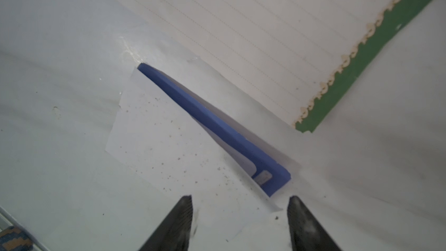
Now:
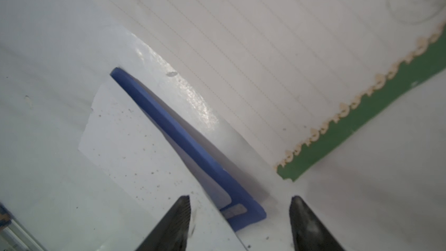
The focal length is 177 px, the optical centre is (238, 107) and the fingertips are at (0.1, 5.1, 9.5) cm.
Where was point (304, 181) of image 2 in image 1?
[320, 134]
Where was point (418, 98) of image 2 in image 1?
[404, 41]
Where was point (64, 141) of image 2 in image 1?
[91, 145]
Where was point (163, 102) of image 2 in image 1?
[186, 87]
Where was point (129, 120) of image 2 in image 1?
[155, 109]
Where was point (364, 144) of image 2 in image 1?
[367, 89]
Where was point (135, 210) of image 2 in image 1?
[163, 203]
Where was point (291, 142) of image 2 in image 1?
[305, 99]
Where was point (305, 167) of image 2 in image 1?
[320, 118]
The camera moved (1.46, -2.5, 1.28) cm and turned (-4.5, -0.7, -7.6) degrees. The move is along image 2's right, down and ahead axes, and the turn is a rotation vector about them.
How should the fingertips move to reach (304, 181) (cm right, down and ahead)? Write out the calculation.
Same point in image 1: (320, 134)
Lens distortion: small
Without the rotation = (320, 134) rotated by (4.5, 0.7, 7.6) degrees = (318, 131)
Disparity in y = 131 - 181 = -50 px
Pixels from centre = 131 - 107 = 24 px
Depth = (focal length · move down - pixels from centre · move ahead) / disparity = (177 · (-2.5) - 24 · 1.28) / (-50) = (-442.5 - 30.72) / (-50) = -473.22 / (-50) = 9.5 cm
Right of the camera ≈ 3.5 cm
Down from the camera ≈ 3.7 cm
Offset = (right, down, depth) - fingertips = (3.5, 3.7, 9.5) - (0.1, 5.1, 9.5) = (3.4, -1.4, 0.0) cm
Between the fingers? maybe
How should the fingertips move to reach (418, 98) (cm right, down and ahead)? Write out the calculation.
Same point in image 1: (404, 41)
Lens distortion: small
Without the rotation = (404, 41) rotated by (4.5, 0.7, 7.6) degrees = (421, 48)
Disparity in y = 48 - 98 = -50 px
Pixels from centre = 48 - 107 = -59 px
Depth = (focal length · move down - pixels from centre · move ahead) / disparity = (177 · (-2.5) - (-59) · 1.28) / (-50) = (-442.5 - (-75.52)) / (-50) = -366.98 / (-50) = 7.3 cm
Right of the camera = (x - centre x) · depth / focal length = (418 - 238) · 7.3 / 177 = 7.4 cm
Down from the camera = (y - centre y) · depth / focal length = (98 - 107) · 7.3 / 177 = -0.4 cm
Offset = (right, down, depth) - fingertips = (7.4, -0.4, 7.3) - (0.1, 5.1, 9.5) = (7.3, -5.5, -2.2) cm
Between the fingers? no
